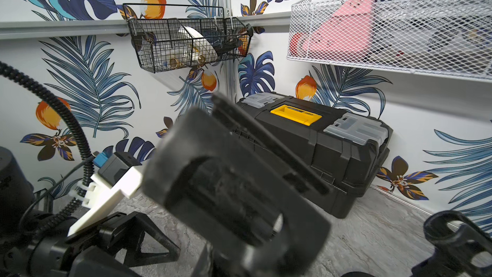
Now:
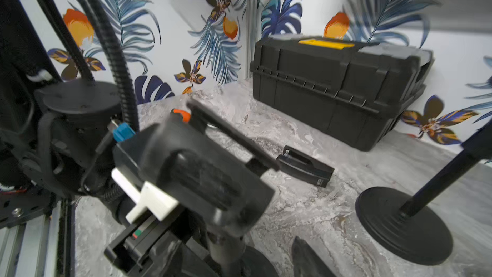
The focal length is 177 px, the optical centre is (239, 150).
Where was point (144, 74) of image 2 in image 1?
[125, 138]
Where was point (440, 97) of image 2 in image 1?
[403, 158]
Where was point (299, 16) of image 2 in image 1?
[272, 73]
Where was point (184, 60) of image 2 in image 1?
[165, 117]
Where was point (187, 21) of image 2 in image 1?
[165, 84]
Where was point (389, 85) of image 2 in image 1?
[352, 170]
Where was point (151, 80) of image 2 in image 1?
[133, 142]
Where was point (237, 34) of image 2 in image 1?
[217, 85]
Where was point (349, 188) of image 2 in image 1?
[326, 273]
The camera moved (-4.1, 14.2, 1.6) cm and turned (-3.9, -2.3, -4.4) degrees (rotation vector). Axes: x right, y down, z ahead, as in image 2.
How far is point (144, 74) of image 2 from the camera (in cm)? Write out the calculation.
In image 1: (125, 138)
Lens distortion: small, but non-square pixels can throw off triangulation
Estimated depth ≈ 64.6 cm
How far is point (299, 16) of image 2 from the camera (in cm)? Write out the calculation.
In image 1: (272, 73)
Lens distortion: small, but non-square pixels can throw off triangulation
Estimated depth ≈ 63.5 cm
